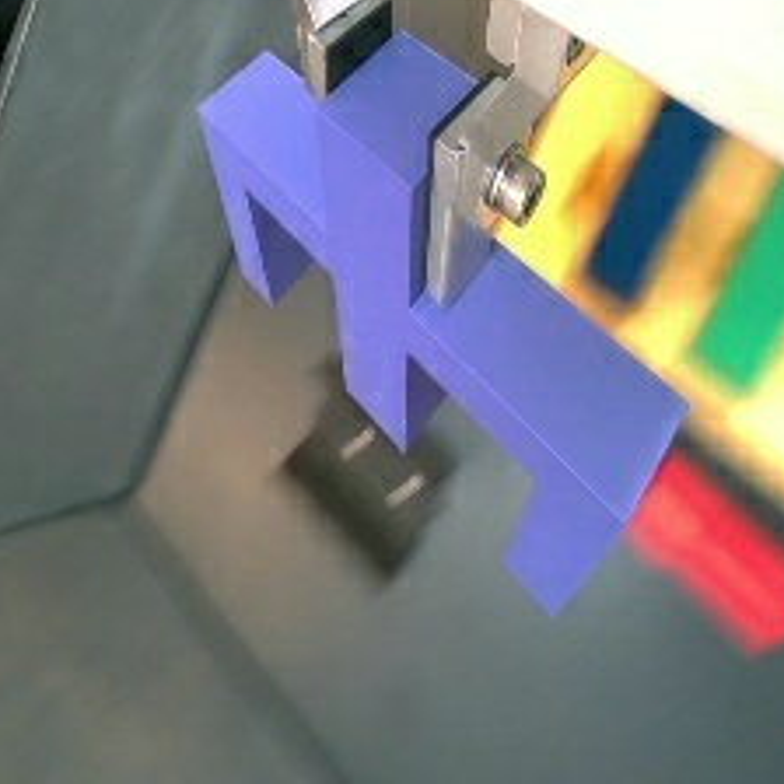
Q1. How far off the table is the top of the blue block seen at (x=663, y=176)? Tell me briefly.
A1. It reaches 8.0 cm.

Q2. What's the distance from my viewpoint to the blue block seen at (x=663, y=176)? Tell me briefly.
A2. Its depth is about 32.0 cm.

